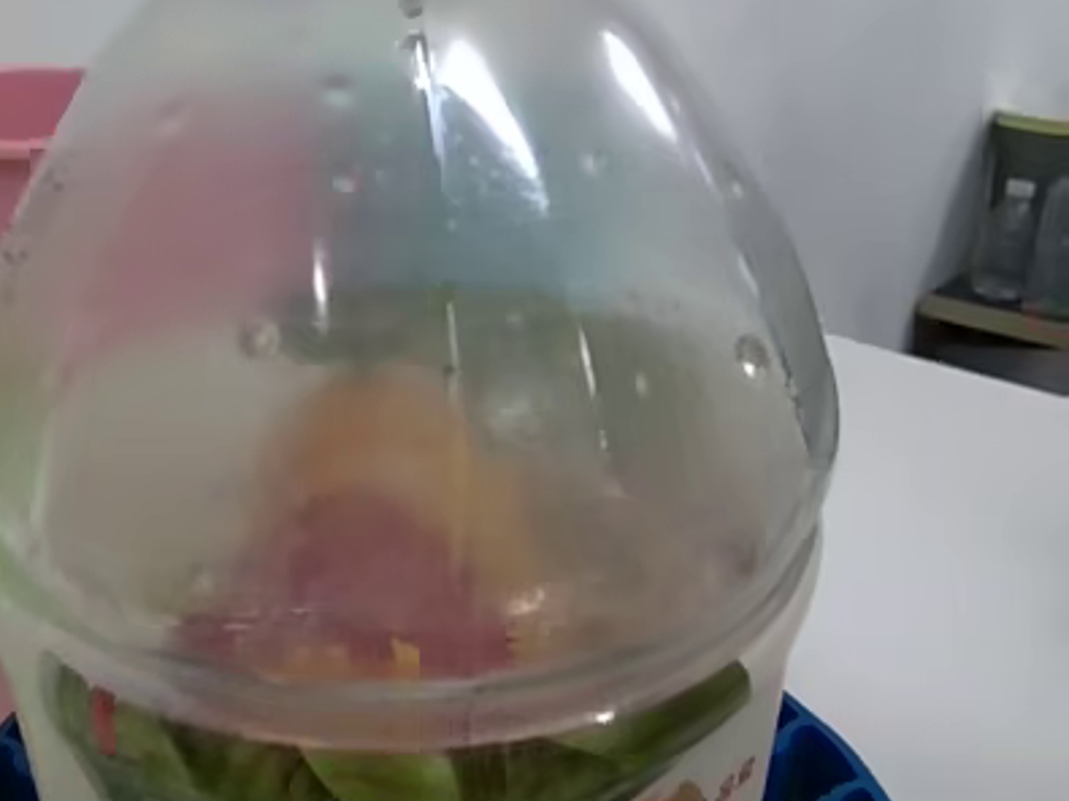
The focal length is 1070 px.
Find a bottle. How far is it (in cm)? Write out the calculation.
Position in the image: (1002, 247)
Edge pixels: (992, 297), (1018, 179)
Apparent size = √((1018 − 992)² + (297 − 179)²) = 121 px
True size ≈ 16.0 cm
Depth = focal length × true size / apparent size = 1070 × 16.0 / 121 = 141.5 cm
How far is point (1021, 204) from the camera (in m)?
1.39
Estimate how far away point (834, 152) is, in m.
1.04
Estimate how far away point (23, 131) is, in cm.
36.1
